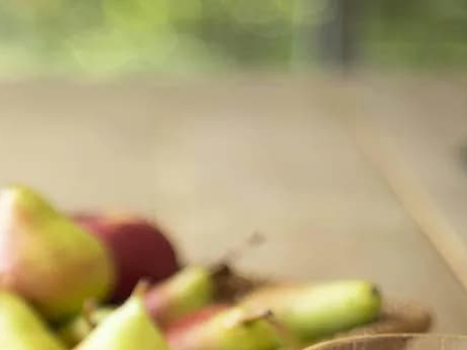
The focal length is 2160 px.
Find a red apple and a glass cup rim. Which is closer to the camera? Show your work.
Red apple: pixel (131, 249), depth ≈ 105.4 cm
Glass cup rim: pixel (428, 336), depth ≈ 89.7 cm
Compare the depths: 89.7 < 105.4
Closer: glass cup rim
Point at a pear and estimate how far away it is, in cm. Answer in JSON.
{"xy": [42, 255], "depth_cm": 101.4}
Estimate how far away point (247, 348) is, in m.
0.958
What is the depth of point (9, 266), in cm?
101.5
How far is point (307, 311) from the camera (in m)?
1.000
